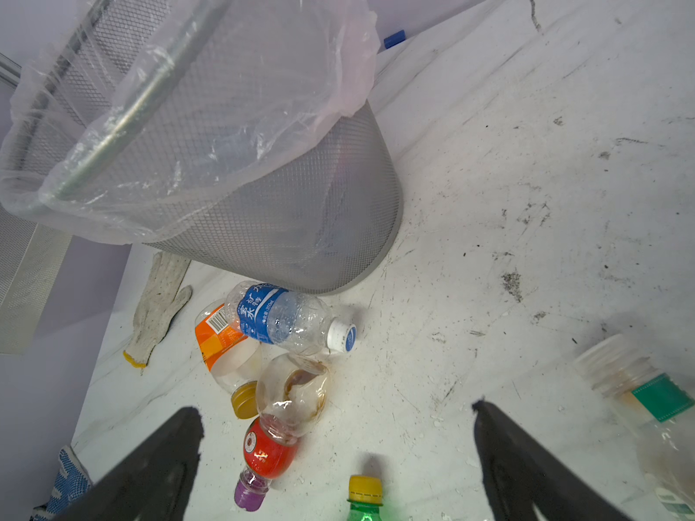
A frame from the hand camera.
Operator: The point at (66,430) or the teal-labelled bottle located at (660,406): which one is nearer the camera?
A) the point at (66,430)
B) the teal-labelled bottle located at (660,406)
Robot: B
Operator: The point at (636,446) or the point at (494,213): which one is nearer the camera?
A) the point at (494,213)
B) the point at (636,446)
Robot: B
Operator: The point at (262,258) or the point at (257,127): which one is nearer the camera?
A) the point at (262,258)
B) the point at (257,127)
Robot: B
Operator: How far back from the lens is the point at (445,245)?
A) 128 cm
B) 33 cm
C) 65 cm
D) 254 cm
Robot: B
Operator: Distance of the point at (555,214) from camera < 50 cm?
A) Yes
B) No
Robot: A
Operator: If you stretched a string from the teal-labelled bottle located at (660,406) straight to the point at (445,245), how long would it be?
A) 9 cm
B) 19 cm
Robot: B
